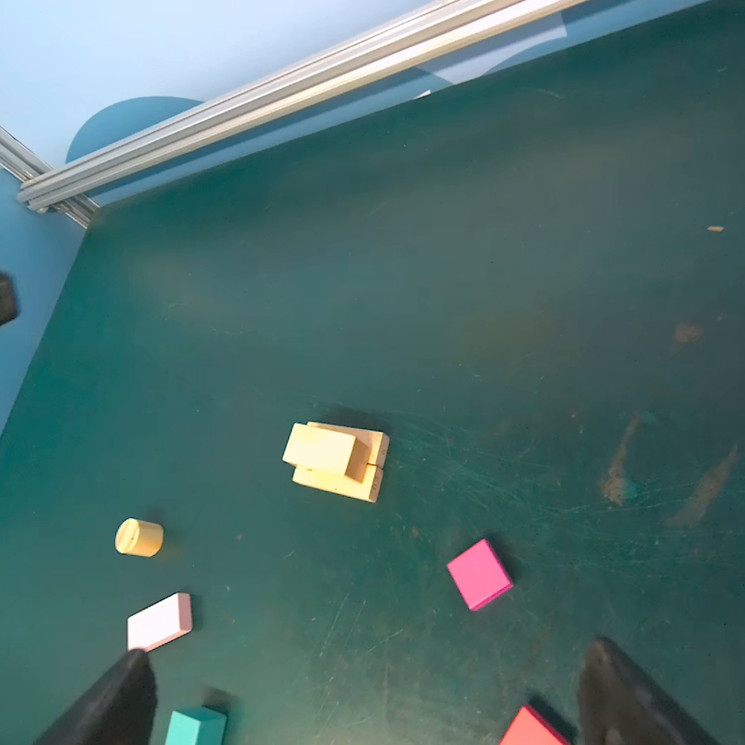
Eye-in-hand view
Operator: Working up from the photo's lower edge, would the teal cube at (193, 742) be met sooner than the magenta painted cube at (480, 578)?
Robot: yes
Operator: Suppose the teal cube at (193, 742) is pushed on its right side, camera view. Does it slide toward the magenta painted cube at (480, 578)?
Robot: no
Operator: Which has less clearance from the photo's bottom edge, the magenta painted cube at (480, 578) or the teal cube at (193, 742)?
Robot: the teal cube
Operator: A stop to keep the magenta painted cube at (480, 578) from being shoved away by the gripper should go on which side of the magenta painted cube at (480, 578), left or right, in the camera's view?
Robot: right
